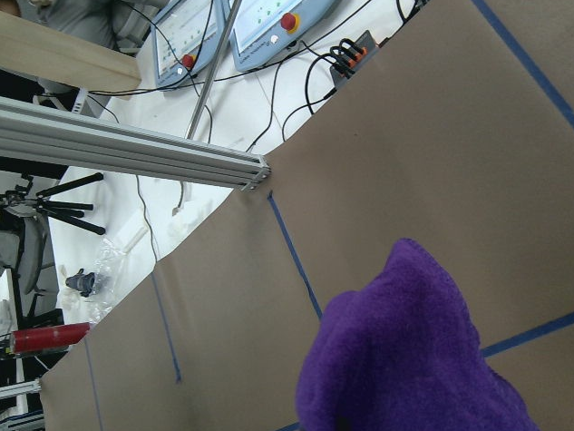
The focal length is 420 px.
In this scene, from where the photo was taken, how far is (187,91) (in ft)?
3.54

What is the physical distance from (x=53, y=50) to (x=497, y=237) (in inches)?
44.69

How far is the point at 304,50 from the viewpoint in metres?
0.81

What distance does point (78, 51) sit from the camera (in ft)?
3.73

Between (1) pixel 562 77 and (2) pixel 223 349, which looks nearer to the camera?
(1) pixel 562 77

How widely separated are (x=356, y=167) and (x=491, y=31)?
0.751 feet

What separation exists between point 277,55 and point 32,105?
0.53 meters

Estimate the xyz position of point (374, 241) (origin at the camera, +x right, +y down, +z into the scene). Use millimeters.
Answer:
(119, 36, 570)

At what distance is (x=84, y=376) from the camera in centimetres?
116.4

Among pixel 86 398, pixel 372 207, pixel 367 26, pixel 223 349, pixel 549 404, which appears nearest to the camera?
pixel 549 404

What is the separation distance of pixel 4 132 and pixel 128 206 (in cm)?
84.6

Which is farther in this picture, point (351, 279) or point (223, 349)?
point (223, 349)

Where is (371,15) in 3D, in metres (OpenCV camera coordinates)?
(0.143, -0.337, 0.706)

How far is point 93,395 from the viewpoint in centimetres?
112.3

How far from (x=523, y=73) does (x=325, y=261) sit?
346 mm

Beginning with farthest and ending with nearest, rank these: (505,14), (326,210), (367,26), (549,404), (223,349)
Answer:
1. (223,349)
2. (367,26)
3. (326,210)
4. (505,14)
5. (549,404)

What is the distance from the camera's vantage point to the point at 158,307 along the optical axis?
3.043 feet

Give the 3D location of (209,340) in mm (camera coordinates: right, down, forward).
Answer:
(-147, 238, 800)

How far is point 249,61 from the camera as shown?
2.870ft

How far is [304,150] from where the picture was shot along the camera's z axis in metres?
0.66

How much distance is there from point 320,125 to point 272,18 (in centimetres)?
32.9

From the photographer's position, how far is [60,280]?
158.3cm

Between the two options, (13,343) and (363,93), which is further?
(13,343)
